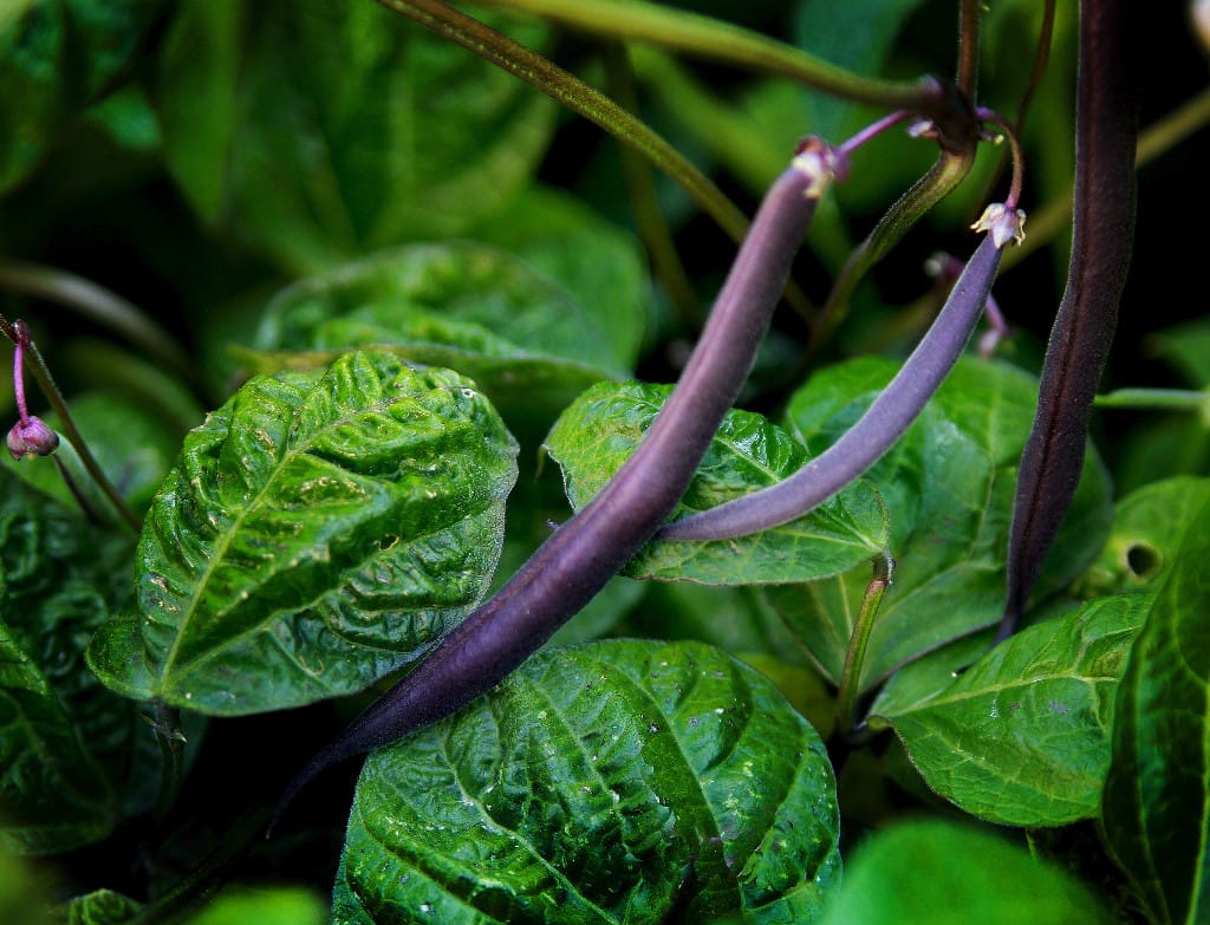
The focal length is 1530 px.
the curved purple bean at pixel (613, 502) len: 0.133 m
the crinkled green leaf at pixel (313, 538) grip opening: 0.051 m
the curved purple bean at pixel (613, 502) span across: 0.010 m
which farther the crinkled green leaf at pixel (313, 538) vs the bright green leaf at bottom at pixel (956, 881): The crinkled green leaf
